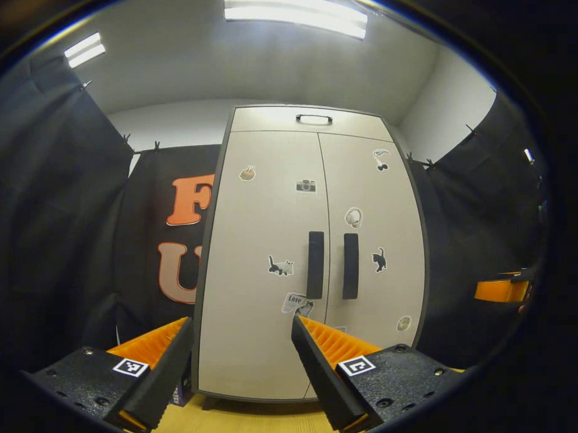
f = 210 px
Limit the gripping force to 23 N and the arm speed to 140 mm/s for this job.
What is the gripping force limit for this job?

23 N

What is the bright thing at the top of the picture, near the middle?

A ceiling light

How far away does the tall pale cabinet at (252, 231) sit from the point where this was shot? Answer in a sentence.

The distance between the camera and the tall pale cabinet at (252, 231) comes out to 417 mm.

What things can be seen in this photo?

A pale two-door cabinet with stickers and dark handles, black curtains, orange-red letters, ceiling lights and a gripper with orange fingers.

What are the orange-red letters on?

The black curtain

